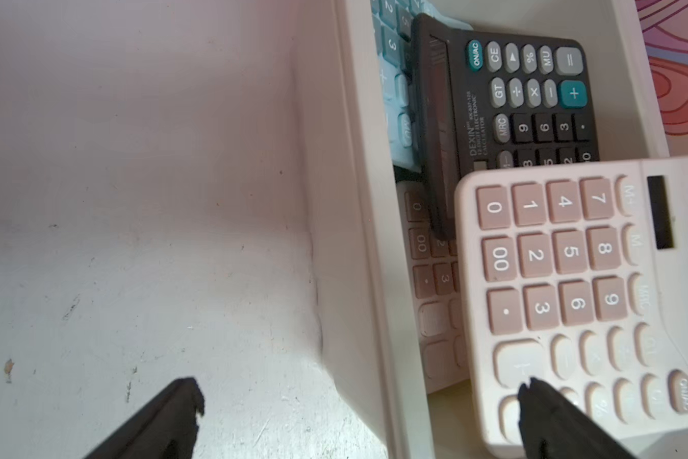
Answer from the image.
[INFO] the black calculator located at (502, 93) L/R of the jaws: Right
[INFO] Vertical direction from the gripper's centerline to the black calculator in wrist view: Up
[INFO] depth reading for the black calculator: 8.5 inches
